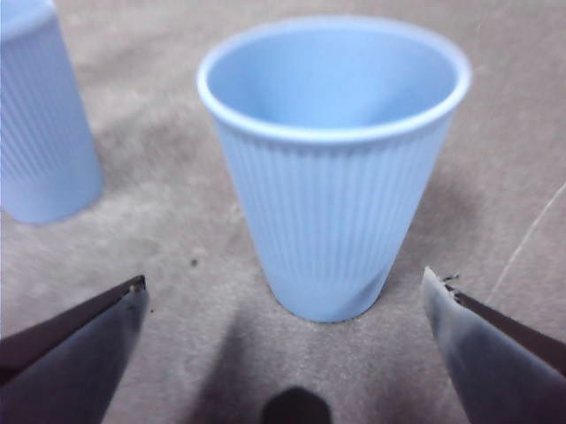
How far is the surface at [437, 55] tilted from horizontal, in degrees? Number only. 70
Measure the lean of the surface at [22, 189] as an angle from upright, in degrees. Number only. 8
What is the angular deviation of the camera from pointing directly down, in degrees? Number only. 46
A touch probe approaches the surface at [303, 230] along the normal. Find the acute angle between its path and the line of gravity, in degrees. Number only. 82
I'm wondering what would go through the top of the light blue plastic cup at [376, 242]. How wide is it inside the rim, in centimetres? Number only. 7
